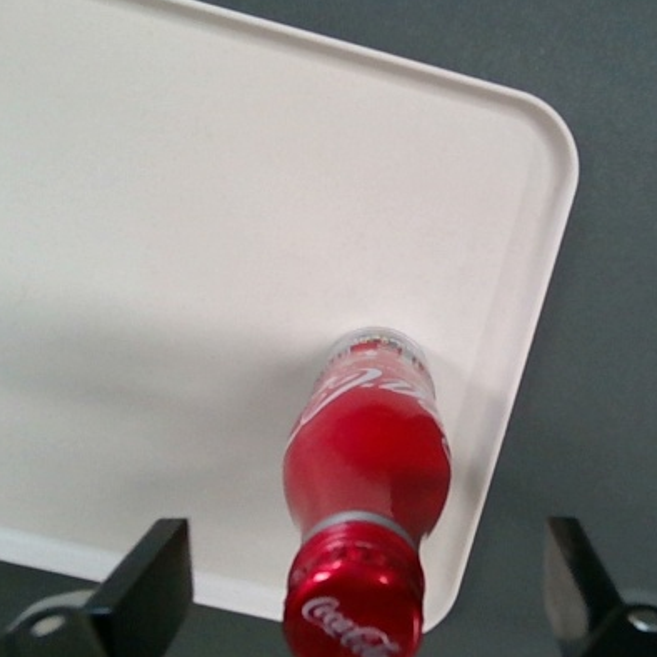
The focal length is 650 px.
Which is in closer range of the fingertips, the tray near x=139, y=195 or the cap?
A) the tray
B) the cap
B

Say how far the tool tip is from the bottle.
A) 22 mm
B) 48 mm
C) 10 mm
D) 106 mm
A

